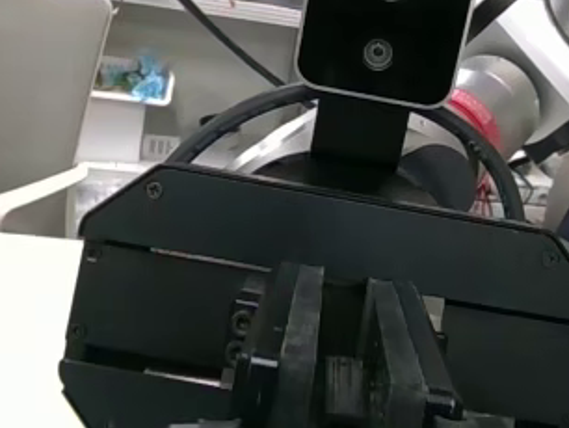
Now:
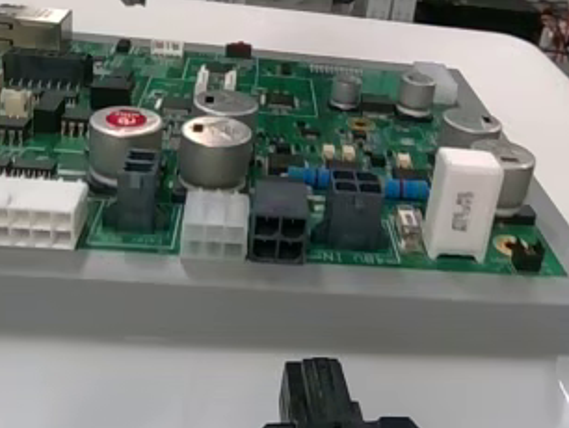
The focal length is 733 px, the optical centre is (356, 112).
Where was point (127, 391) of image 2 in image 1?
out of view
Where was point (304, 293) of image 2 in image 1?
out of view
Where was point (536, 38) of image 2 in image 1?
hidden
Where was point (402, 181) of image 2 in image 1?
out of view
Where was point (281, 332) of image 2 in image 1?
out of view
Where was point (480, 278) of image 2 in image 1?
out of view
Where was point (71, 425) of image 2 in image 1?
out of view
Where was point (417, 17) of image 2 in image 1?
hidden
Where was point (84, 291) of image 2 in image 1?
out of view
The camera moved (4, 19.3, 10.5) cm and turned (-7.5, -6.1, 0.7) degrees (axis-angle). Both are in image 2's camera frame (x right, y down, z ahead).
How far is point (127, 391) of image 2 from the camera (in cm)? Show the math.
Same point in image 1: out of view, so can't triangulate
Estimated depth: about 17.0 cm
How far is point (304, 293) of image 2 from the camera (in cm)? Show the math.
Same point in image 1: out of view, so can't triangulate
Estimated depth: about 15.9 cm
